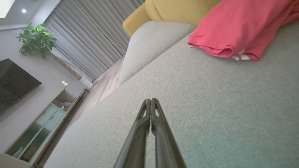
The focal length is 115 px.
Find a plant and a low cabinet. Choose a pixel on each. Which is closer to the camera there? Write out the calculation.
Plant: pixel (35, 38), depth ~ 238.4 cm
Low cabinet: pixel (46, 116), depth ~ 186.6 cm
Depths: 186.6 < 238.4
Closer: low cabinet
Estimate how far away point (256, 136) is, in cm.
11.7
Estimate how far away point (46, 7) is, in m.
2.748
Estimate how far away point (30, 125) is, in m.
1.693
